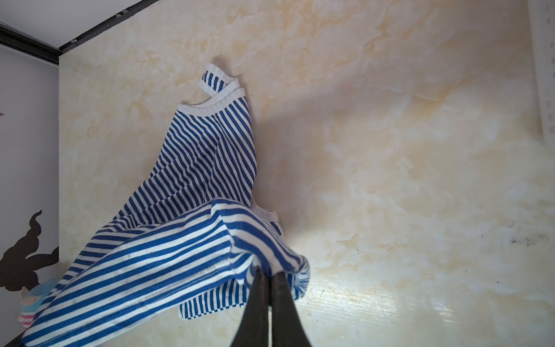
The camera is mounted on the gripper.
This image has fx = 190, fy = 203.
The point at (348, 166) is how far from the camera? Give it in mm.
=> 244 mm
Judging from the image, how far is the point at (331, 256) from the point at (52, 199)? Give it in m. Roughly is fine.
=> 0.73 m
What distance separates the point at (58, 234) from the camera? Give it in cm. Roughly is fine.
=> 54 cm
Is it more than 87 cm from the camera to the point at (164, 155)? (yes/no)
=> no
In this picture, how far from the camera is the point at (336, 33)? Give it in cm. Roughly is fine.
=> 25 cm
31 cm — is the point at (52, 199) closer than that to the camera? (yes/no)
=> no
